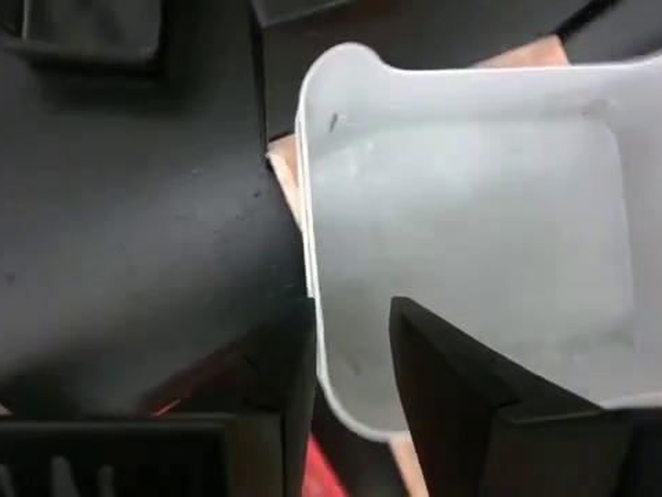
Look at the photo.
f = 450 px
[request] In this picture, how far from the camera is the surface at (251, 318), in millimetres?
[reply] It's about 296 mm away.
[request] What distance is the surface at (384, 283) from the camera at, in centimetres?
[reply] It's roughly 26.5 cm from the lens.
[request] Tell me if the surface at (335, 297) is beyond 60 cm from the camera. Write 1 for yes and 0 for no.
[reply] 0
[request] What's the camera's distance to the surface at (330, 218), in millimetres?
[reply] Roughly 261 mm.
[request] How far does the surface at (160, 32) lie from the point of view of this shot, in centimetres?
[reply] I'd say 28.2 cm.
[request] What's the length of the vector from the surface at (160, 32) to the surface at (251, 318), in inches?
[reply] Roughly 7.5 in in a straight line.
